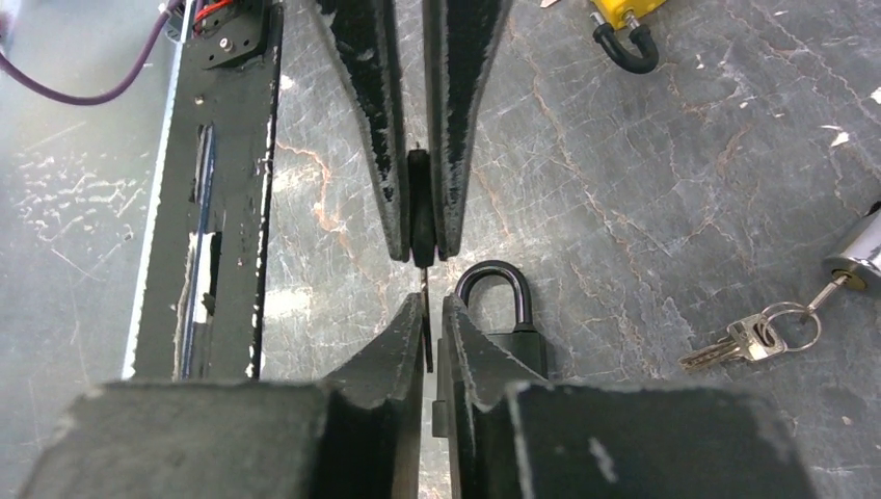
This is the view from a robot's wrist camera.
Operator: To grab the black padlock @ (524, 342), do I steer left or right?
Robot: Looks like right.
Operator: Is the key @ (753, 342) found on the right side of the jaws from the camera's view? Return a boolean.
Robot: true
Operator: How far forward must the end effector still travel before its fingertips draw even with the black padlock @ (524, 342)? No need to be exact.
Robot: Looks like 2 cm.
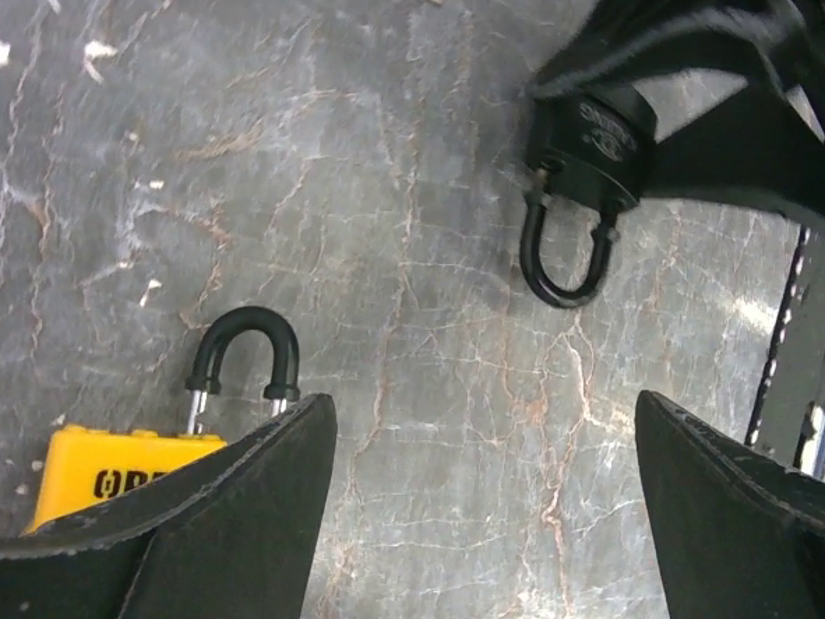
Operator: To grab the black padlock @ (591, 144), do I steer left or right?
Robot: Looks like right.
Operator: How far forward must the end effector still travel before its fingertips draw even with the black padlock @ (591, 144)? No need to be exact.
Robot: Looks like 13 cm.
